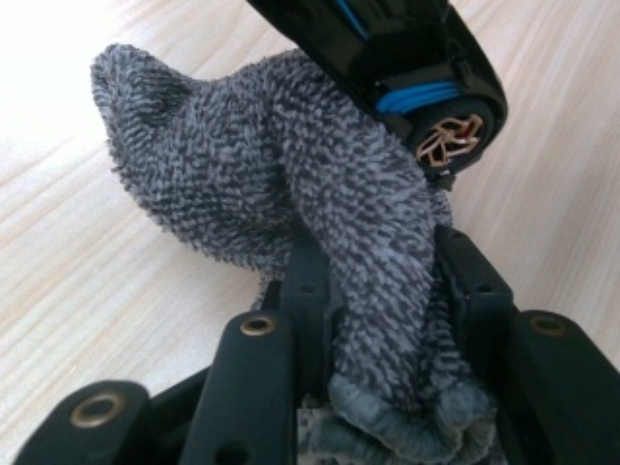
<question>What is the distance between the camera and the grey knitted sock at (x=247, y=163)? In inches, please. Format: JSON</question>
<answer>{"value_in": 3.5}</answer>
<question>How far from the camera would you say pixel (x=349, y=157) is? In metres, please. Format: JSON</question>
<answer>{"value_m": 0.080}</answer>
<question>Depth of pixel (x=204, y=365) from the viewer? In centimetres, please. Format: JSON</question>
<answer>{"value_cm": 15.3}</answer>
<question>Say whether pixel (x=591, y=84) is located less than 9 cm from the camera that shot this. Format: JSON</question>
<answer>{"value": false}</answer>
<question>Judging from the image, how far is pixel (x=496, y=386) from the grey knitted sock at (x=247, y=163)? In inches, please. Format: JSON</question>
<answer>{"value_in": 2.5}</answer>
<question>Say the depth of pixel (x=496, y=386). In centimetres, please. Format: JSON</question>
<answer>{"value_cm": 7.2}</answer>
